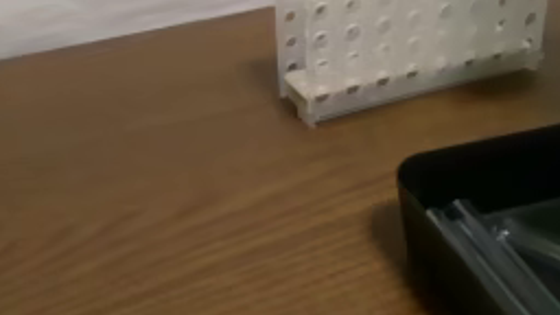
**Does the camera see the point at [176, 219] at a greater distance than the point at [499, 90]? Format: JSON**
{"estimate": false}

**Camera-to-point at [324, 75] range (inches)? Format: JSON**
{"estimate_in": 18.8}

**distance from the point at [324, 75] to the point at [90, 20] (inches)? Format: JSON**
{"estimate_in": 9.6}

